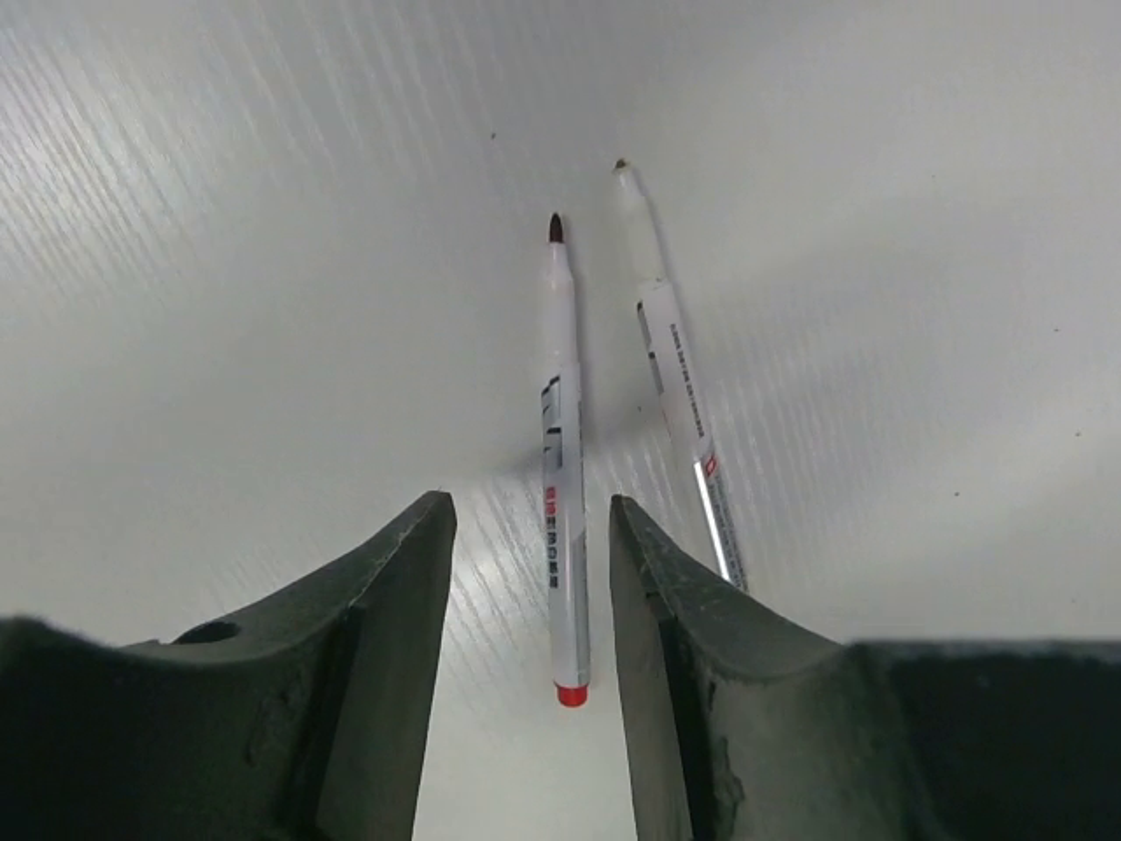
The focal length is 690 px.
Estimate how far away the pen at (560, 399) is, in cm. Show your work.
Physical size: about 13.5 cm
Edge pixels: (554, 214), (570, 706)
Size in the image = sqrt((570 - 554)^2 + (706 - 214)^2) = 492 px
Distance from the camera = focal length * physical size / size in the image = 690 * 13.5 / 492 = 18.9 cm
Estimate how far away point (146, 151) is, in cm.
15.0
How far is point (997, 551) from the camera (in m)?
0.208
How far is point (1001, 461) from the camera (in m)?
0.200
